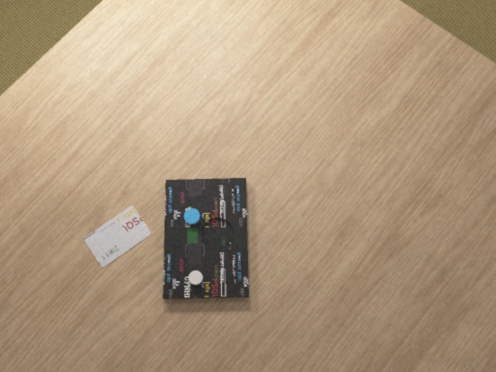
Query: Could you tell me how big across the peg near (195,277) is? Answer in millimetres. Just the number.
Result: 19
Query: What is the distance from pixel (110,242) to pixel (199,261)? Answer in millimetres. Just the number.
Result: 137
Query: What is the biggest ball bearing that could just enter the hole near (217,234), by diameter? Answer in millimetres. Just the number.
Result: 49
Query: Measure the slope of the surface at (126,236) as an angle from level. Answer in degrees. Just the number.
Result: 0
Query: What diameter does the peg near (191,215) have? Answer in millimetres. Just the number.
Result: 23
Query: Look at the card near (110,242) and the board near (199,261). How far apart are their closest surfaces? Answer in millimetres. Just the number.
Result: 22
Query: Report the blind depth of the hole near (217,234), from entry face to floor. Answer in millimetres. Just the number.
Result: 4
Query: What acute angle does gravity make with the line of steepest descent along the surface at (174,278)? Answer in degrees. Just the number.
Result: 90
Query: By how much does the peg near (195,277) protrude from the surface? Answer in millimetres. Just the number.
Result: 8
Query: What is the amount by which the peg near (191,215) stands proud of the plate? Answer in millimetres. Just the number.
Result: 8
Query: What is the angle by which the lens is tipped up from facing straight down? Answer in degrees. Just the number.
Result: 18
